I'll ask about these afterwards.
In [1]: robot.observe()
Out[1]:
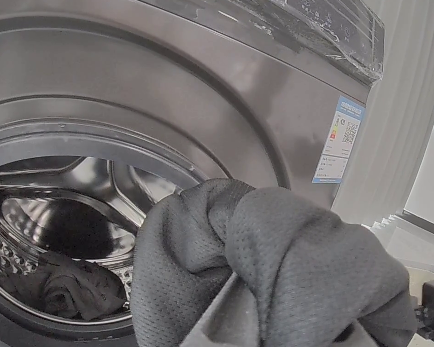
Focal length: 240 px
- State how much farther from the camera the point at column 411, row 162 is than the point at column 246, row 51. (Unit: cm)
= 139.0
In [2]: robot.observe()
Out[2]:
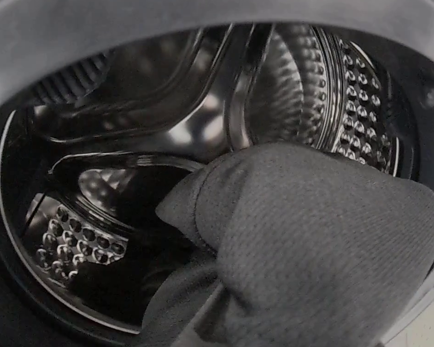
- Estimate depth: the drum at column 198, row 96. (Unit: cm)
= 30.7
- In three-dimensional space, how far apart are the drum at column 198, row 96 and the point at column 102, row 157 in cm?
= 17.2
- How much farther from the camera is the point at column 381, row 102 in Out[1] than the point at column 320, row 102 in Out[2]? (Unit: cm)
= 62.4
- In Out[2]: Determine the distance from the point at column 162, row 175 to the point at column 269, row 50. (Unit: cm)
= 25.7
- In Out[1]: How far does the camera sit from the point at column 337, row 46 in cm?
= 18.9
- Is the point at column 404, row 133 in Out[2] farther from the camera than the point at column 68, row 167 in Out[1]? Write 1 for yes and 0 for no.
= 0
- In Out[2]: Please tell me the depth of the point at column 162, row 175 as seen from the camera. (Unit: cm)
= 38.6
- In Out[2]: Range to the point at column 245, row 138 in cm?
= 35.3
